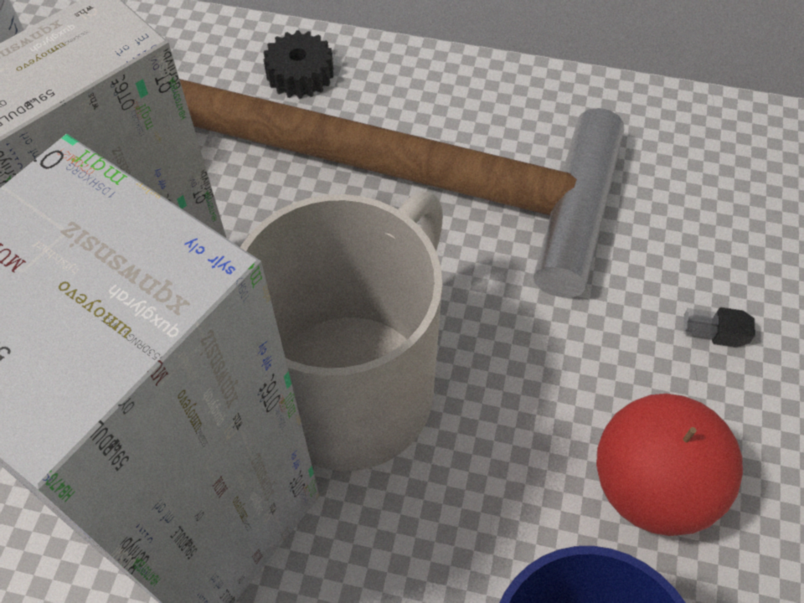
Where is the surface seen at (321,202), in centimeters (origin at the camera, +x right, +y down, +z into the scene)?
(-3.3, -4.1, 36.0)

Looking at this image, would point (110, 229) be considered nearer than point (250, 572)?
Yes

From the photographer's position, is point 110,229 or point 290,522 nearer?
point 110,229

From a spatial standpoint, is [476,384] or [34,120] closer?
[34,120]

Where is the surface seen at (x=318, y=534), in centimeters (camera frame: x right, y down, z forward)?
(-3.7, 10.4, 39.2)

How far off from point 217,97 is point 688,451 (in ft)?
1.025

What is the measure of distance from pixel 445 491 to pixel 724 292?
0.182 m

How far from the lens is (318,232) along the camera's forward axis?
37.8 centimetres

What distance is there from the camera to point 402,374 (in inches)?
13.41

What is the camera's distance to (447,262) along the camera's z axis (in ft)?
1.530

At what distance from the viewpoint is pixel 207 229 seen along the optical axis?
0.236 meters

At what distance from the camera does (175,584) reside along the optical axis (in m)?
0.306

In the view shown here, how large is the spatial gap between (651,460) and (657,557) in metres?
0.060

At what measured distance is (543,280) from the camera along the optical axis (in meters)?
0.447

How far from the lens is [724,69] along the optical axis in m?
0.811

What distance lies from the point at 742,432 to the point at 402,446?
0.162 m

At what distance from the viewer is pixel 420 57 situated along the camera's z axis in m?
0.543
